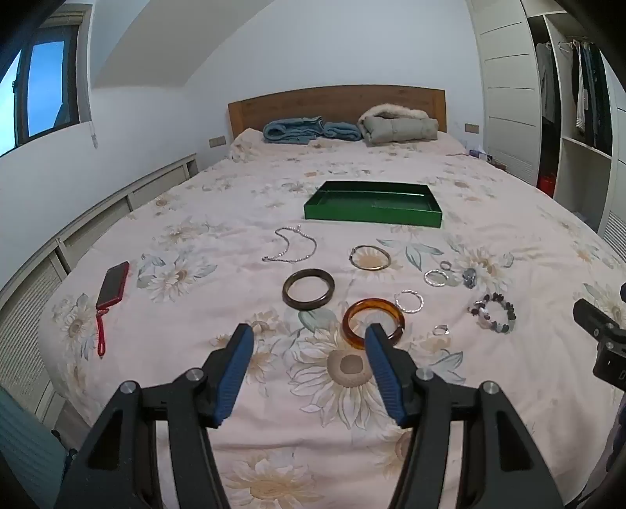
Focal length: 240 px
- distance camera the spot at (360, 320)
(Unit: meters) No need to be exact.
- 0.28 meters
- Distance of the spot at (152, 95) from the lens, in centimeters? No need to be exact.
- 122 centimeters
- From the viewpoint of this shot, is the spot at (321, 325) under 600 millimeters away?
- yes
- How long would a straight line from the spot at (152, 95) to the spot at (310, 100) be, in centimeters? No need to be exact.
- 130 centimeters
